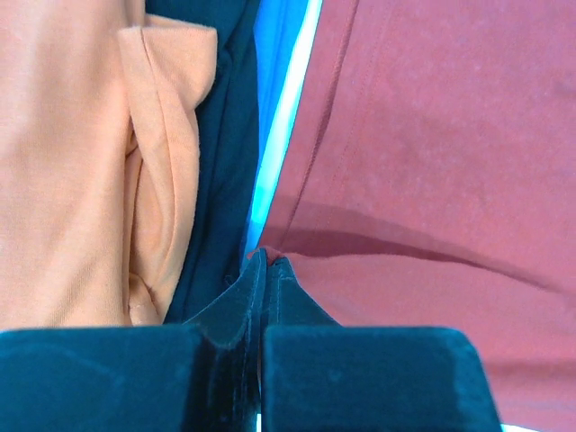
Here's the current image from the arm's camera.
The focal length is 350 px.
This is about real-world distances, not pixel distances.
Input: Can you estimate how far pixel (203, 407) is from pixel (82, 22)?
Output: Roughly 0.130 m.
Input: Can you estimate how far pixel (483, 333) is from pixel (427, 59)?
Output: Roughly 0.160 m.
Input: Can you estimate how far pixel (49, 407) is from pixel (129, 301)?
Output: Roughly 0.127 m.
